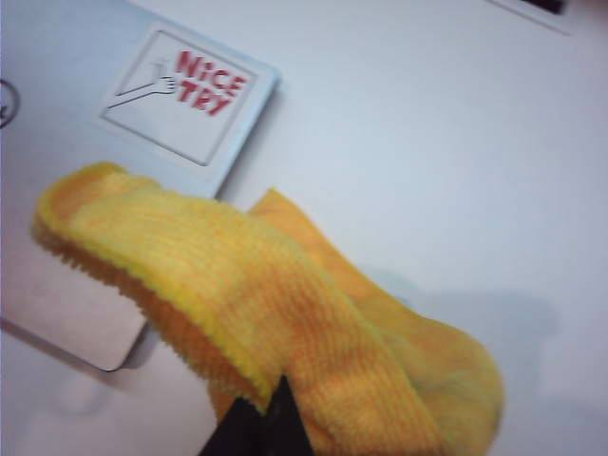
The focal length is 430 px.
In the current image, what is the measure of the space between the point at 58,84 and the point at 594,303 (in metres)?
0.39

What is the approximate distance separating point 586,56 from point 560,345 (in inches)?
8.81

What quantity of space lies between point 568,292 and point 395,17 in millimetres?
239

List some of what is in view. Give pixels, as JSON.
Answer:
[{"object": "rag", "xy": [284, 313]}]

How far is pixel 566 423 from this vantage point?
10.87 inches

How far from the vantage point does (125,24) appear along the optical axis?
11.99 inches

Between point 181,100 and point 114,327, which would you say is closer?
point 114,327

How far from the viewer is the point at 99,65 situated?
0.30 meters

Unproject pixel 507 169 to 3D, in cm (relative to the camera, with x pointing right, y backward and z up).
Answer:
(14.4, -31.4, 4.1)

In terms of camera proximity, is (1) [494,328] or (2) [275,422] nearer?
(2) [275,422]

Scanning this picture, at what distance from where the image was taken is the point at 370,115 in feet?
1.05

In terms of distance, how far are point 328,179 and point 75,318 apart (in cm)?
18.3

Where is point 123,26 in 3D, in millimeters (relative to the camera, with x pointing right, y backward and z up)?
(-130, -304, 141)

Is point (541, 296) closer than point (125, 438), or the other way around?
point (125, 438)

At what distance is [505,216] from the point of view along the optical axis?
306 mm

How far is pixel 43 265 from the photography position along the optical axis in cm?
26.5

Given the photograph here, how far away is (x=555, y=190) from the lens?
312mm

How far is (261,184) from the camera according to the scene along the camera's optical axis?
0.998ft
